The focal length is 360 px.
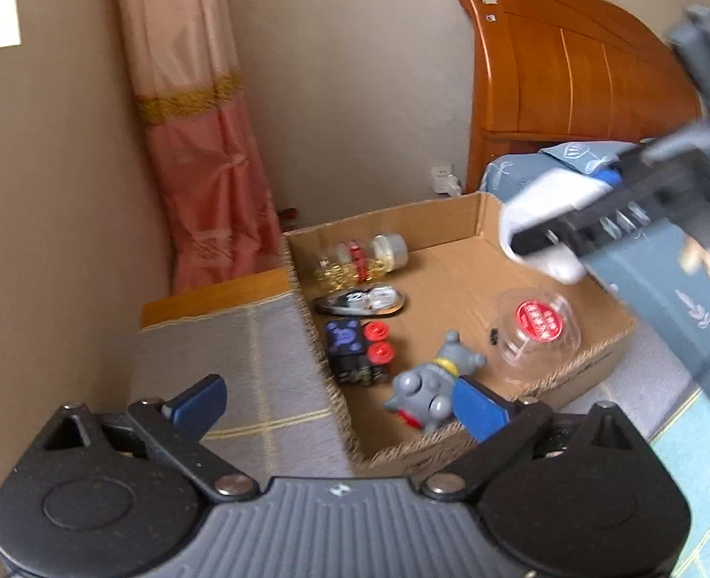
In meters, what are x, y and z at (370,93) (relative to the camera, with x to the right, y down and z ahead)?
(0.051, -0.579, 0.956)

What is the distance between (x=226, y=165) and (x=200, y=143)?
0.077 m

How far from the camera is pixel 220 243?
0.708m

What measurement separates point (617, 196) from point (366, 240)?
0.901ft

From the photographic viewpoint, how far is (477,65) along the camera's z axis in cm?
86.7

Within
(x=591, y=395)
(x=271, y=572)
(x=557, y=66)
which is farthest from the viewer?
(x=557, y=66)

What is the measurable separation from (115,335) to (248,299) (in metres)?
0.205

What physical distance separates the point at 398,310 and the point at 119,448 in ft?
0.943

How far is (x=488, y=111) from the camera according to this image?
90.5 cm

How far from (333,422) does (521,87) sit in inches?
41.93

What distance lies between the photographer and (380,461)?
172 mm

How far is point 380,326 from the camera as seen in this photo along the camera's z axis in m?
0.282

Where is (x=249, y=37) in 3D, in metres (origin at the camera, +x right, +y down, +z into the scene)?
(-0.271, -0.668, 0.754)

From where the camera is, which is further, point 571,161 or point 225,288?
point 571,161

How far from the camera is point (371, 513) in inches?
2.05

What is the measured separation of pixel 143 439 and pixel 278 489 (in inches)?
1.68

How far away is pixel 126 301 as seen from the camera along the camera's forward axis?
18.05 inches

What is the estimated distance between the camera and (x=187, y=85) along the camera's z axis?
523 mm

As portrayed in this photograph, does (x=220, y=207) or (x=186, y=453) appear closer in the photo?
(x=186, y=453)

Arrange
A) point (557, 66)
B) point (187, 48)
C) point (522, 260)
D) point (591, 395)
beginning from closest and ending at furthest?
point (522, 260), point (591, 395), point (187, 48), point (557, 66)

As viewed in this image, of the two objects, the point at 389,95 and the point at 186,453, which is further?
the point at 389,95

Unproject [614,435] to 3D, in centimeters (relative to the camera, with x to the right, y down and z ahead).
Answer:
(7.2, 4.0, 7.4)

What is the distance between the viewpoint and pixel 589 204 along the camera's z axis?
14.1cm
